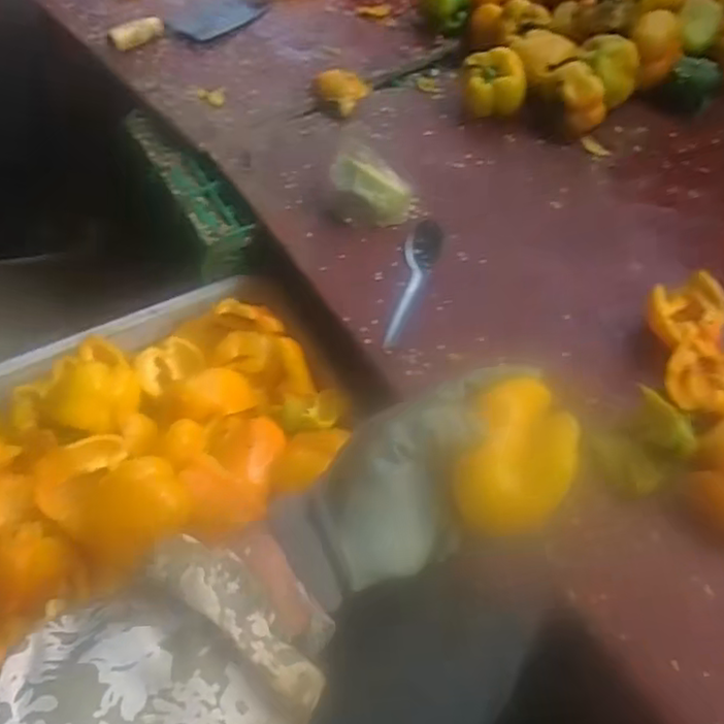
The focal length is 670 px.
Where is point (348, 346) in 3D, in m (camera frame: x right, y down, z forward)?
(-0.014, -0.016, 0.681)

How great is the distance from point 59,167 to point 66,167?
12mm

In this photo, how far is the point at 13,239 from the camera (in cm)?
123.7

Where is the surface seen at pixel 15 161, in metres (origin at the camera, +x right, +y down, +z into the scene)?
(-0.605, -0.351, 1.180)

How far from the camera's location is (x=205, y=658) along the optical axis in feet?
0.96

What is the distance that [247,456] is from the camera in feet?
2.13

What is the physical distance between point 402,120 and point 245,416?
0.46 meters

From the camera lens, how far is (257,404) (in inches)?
28.39

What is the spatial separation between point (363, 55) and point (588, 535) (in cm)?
78.4

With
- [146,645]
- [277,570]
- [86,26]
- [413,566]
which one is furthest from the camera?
[86,26]

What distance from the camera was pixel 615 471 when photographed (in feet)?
1.84

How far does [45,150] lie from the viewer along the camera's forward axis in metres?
1.18

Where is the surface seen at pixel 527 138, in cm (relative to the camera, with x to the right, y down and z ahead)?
(21.5, -29.0, 87.5)

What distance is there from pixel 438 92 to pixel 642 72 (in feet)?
0.88

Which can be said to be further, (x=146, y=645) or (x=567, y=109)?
(x=567, y=109)

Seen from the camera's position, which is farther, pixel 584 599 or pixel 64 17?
pixel 64 17

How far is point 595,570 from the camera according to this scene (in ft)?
1.75

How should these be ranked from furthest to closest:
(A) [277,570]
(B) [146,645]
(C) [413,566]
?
(C) [413,566] > (A) [277,570] > (B) [146,645]

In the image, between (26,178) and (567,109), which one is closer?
(567,109)

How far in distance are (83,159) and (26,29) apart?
0.21 m

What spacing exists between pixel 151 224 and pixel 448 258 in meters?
0.72

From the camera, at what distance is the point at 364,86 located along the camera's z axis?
3.149 feet

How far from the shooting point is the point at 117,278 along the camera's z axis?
1288mm
